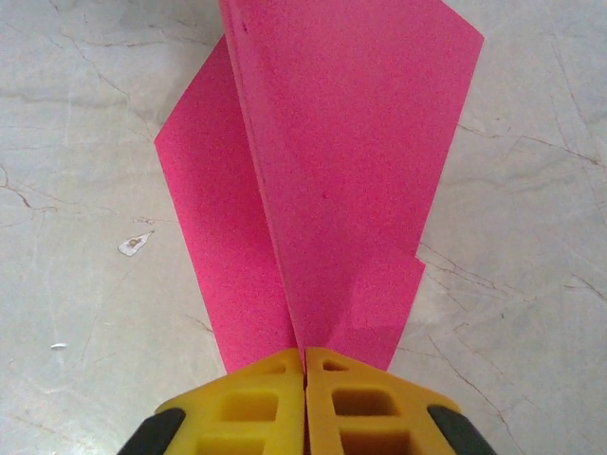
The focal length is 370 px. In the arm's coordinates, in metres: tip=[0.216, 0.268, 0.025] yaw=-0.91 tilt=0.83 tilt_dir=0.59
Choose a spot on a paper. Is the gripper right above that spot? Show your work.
Paper: pixel (353, 87)
Spot straight below the gripper: (301, 369)
Gap right in the picture ≈ 0.018 m
Gap up in the picture ≈ 0.090 m
Picture right, in the arm's axes = (cos(yaw), sin(yaw)) = (cos(-0.91), sin(-0.91)) = (0.614, -0.790)
Picture up, in the arm's axes = (-sin(yaw), cos(yaw)) = (0.790, 0.614)
Move = gap right × picture right + gap up × picture up = 0.018 × (0.614, -0.790) + 0.090 × (0.790, 0.614) = (0.082, 0.041) m
New position = tip + move = (0.216, 0.268) + (0.082, 0.041) = (0.298, 0.309) m
Length of the move = √(0.082² + 0.041²) = 0.092 m
Lined up (within 0.02 m)? 0.092 ≥ 0.02, so no
